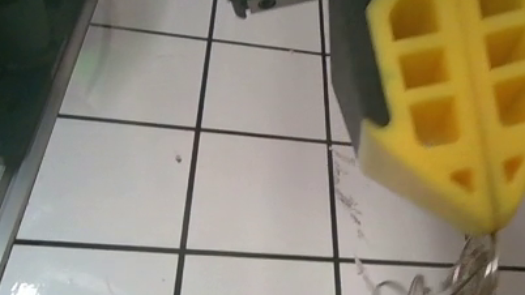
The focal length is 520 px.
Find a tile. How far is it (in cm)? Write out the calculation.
Position in the image: (110, 184)
Opposite edges: (37, 178), (185, 192)
Apparent size = sqrt((185 - 37)^2 + (192 - 178)^2) = 149 px
Actual size: about 9.5 cm
Depth = focal length * actual size / apparent size = 520 * 9.5 / 149 = 33.2 cm
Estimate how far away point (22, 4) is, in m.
0.332
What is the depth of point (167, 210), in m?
0.339
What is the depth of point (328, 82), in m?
0.442
